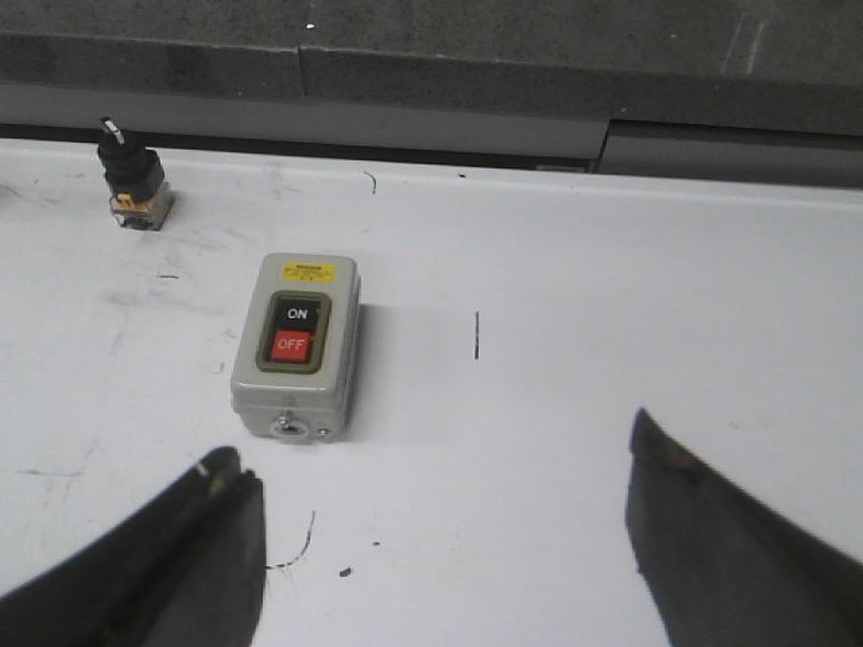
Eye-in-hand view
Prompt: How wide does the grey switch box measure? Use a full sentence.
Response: A gripper closing on the grey switch box needs an opening of about 2.3 inches.

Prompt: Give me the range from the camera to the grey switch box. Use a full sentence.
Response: Seen from the camera, the grey switch box lies at a depth of 13.2 inches.

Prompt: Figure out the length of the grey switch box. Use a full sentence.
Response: Tip to tip, the grey switch box measures about 4.1 inches.

